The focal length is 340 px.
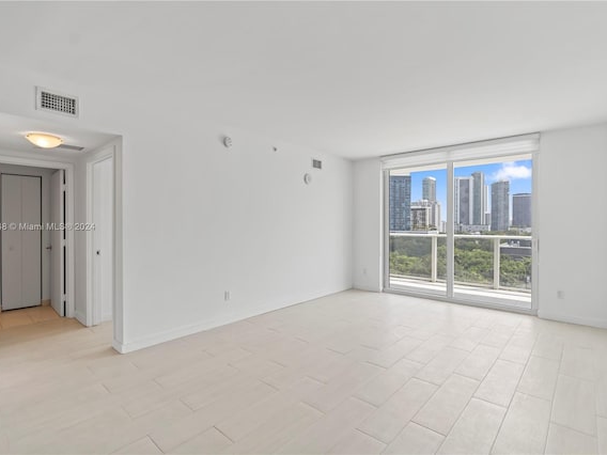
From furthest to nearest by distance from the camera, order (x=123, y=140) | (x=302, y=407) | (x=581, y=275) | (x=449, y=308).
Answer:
(x=449, y=308) > (x=581, y=275) > (x=123, y=140) > (x=302, y=407)

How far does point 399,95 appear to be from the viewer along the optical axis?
3.25m

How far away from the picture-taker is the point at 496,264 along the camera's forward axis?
5.22m

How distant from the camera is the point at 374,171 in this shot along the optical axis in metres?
6.31

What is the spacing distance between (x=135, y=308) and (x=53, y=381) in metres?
0.89

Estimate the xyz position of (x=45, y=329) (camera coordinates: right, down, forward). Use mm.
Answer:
(-3129, 1236, 4043)

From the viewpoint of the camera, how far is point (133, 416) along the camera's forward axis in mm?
2244

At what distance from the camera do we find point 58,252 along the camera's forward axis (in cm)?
477

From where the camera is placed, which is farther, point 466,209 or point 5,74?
point 466,209

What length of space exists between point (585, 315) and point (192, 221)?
4.99 meters

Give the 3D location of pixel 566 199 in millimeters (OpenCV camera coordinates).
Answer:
(3406, -366, 4386)

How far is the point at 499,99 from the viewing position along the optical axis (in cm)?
336

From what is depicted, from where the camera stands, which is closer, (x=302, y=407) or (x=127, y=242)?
(x=302, y=407)

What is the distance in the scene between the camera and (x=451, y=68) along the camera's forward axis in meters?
2.68

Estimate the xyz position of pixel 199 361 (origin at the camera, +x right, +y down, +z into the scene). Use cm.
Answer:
(-97, 125, 313)

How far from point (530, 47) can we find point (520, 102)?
1.23 m

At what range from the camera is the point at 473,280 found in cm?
542

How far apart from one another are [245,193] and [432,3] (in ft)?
10.3

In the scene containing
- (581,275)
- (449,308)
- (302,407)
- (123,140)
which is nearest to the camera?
(302,407)

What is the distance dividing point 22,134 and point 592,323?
6681mm

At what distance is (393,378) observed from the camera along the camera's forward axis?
2803mm

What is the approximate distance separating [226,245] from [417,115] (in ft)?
9.10
